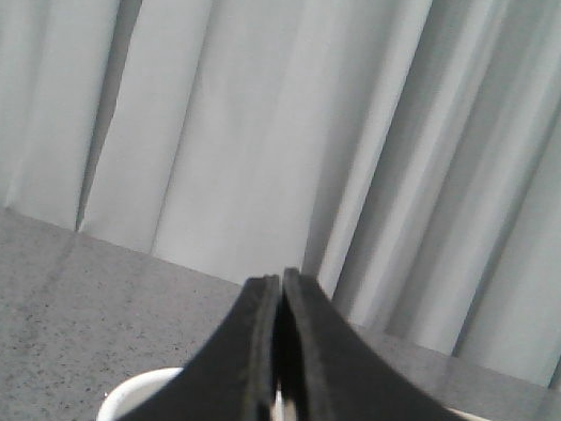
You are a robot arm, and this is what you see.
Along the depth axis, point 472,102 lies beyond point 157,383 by 46 centimetres.
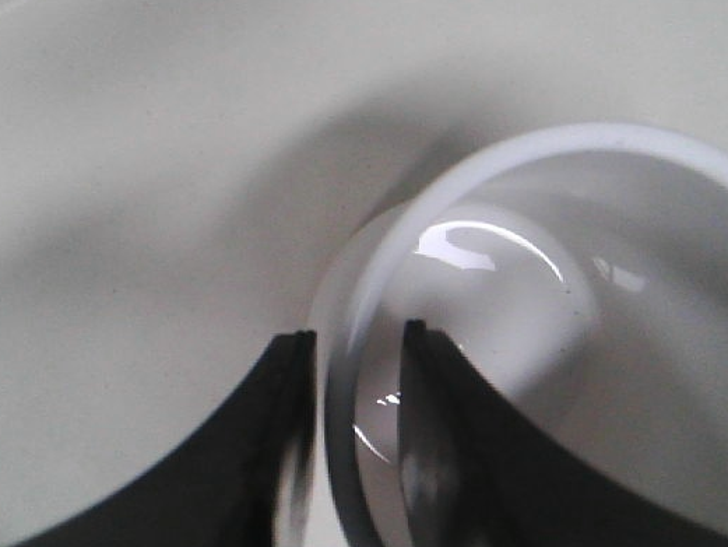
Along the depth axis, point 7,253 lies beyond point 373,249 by 6 centimetres.
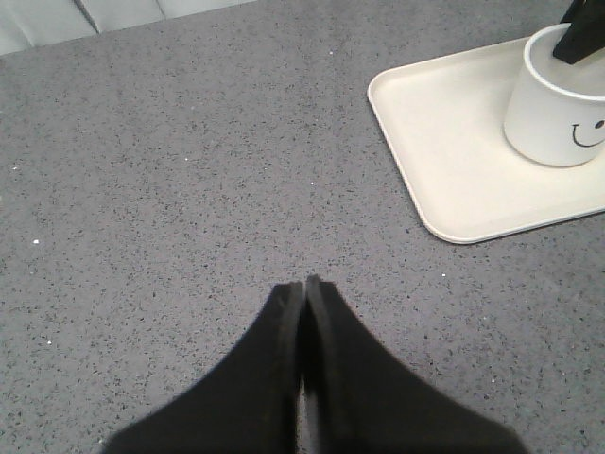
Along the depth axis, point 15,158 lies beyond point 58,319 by 11 centimetres.
